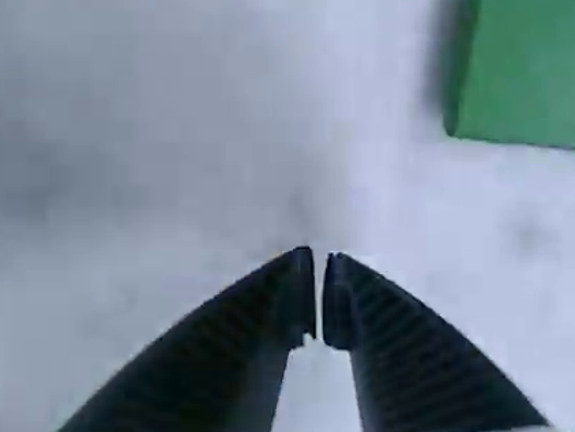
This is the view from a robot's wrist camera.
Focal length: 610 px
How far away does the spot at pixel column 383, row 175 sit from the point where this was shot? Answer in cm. 11.9 centimetres
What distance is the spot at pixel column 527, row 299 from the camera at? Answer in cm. 12.8 centimetres
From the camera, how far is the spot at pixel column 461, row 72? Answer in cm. 10.0 centimetres
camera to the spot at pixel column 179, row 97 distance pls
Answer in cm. 11.6 centimetres
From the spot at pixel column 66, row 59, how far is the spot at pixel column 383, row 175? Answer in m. 0.062 metres
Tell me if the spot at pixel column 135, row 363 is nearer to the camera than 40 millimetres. no
